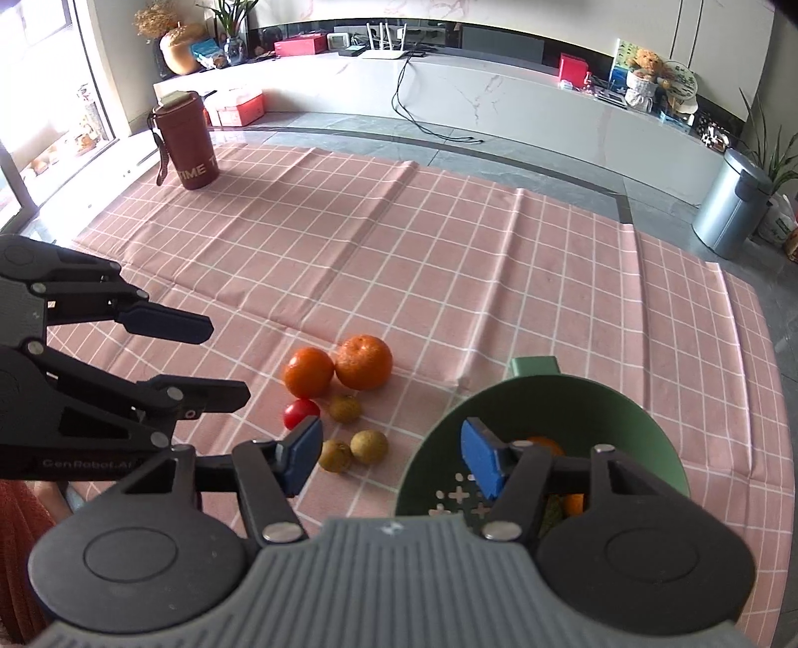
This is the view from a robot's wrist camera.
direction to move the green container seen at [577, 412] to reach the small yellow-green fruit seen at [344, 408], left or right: left
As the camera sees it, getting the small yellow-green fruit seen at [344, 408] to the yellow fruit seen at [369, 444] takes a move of 20 millimetres to the right, 23 millimetres down and 19 millimetres back.
